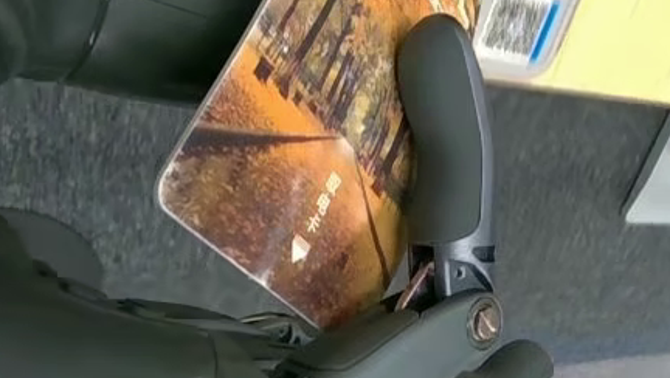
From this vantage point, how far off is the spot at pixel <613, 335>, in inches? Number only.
69.8
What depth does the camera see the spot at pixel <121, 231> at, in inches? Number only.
41.4
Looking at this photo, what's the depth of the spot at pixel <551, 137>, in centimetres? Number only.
127.9
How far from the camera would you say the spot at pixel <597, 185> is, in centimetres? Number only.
139.4
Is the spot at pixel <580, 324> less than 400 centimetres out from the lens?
Yes
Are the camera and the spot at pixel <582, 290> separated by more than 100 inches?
No
